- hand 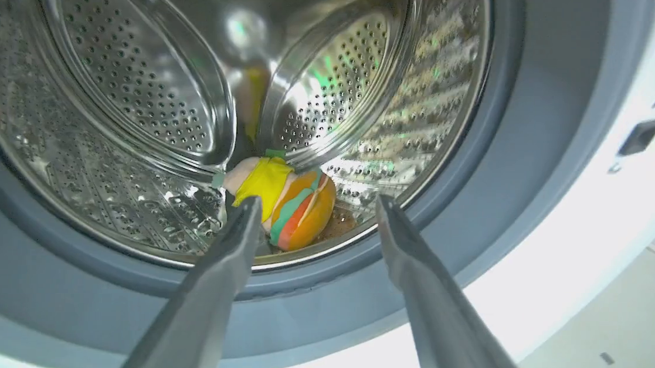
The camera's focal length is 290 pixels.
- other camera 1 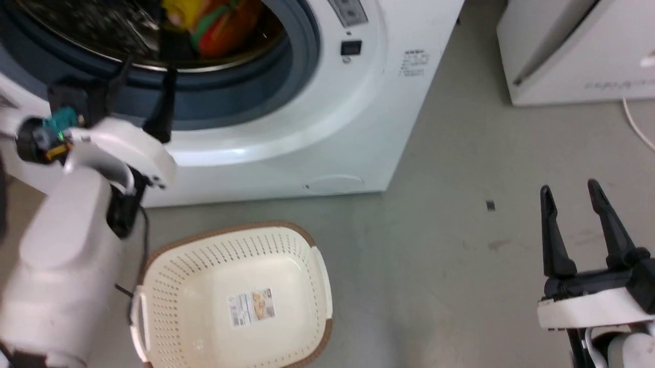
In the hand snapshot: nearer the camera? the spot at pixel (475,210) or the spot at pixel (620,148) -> The spot at pixel (620,148).
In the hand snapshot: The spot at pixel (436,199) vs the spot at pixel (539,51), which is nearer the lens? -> The spot at pixel (539,51).
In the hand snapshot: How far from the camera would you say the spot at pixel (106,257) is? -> 0.181 metres.
